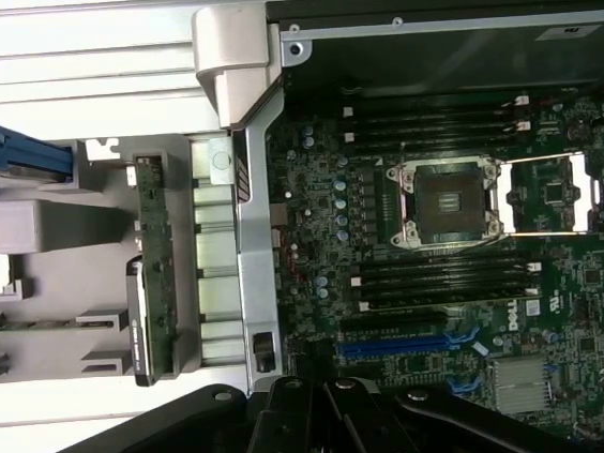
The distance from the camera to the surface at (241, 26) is 199 mm.
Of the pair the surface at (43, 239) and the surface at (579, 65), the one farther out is the surface at (579, 65).
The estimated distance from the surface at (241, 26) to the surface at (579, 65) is 258 mm.
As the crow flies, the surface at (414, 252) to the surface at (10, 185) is 334 mm.
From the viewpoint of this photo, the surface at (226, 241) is 370 mm away.
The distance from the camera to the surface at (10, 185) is 325 mm.
